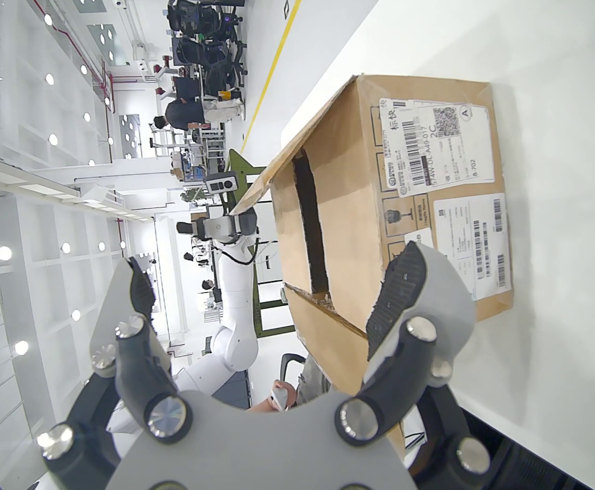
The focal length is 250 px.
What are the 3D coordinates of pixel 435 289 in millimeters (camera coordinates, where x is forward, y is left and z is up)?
(83, -43, -14)

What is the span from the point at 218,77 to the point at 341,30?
120.32 inches

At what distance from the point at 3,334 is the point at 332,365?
19.231 feet

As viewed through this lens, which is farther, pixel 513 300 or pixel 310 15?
pixel 310 15

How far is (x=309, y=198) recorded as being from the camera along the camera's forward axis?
0.379m

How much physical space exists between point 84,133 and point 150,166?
1.696 meters

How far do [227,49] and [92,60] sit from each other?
4096 mm

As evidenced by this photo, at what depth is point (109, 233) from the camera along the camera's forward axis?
6.245m

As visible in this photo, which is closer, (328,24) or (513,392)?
(513,392)

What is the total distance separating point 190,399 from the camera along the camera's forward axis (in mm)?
59

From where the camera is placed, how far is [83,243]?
17.361 feet

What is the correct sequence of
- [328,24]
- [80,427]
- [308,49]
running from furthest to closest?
[308,49] → [328,24] → [80,427]

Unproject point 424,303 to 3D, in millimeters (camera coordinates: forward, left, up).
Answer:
(82, -39, -18)

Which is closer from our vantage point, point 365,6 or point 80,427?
point 80,427

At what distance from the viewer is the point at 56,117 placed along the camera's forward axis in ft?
14.038

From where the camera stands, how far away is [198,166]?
556.9cm

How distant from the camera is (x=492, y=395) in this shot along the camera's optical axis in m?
0.305

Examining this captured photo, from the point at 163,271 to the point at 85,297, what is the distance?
1.787 m

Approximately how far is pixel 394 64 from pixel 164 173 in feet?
20.398

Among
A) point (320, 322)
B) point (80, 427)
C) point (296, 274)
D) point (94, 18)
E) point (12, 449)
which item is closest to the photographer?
point (80, 427)

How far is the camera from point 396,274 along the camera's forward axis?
0.098 metres

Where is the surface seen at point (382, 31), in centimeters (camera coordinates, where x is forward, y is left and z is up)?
(37.8, -13.1, 32.8)

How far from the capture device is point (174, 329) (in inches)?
244.56
